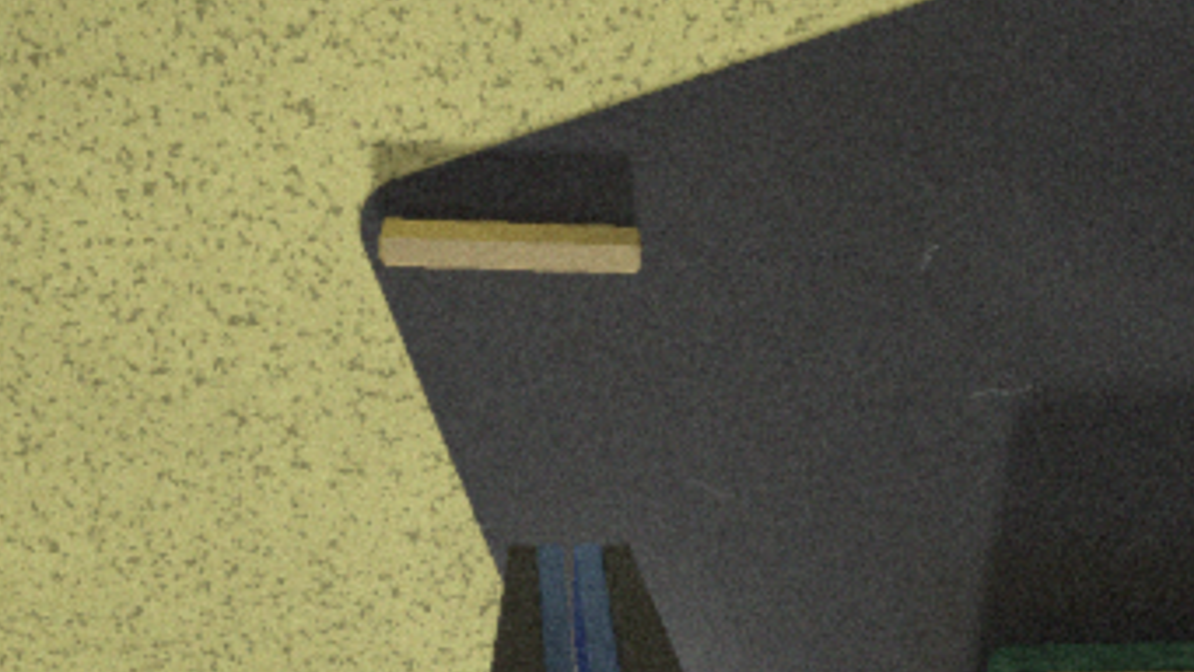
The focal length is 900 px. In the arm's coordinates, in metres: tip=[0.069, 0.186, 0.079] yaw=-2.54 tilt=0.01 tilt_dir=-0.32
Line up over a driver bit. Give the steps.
Driver bit: at (509, 246)
Spot straight below the gripper: (538, 270)
Error right in the image ≈ -0.005 m
Error up in the image ≈ 0.005 m
Image right, in the arm's axes = (cos(yaw), sin(yaw)) = (cos(-2.54), sin(-2.54)) = (-0.824, -0.566)
Image up, in the arm's axes = (-sin(yaw), cos(yaw)) = (0.566, -0.824)
Move = error right × image right + error up × image up = -0.005 × (-0.824, -0.566) + 0.005 × (0.566, -0.824) = (0.007, -0.001) m
Target = tip + move = (0.069, 0.186) + (0.007, -0.001) = (0.076, 0.185) m
Length of the move = √(0.007² + (-0.001)²) = 0.007 m
Lined up before moving (within 0.02 m)? 0.007 < 0.02, so yes
